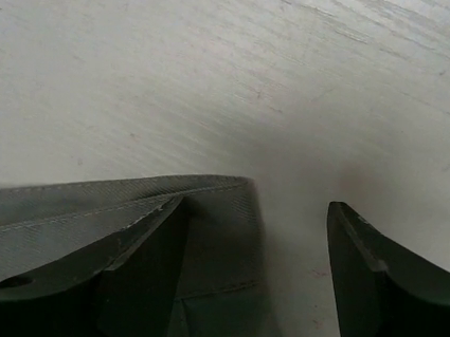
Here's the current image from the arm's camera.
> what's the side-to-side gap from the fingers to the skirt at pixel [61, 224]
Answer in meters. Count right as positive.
-0.077
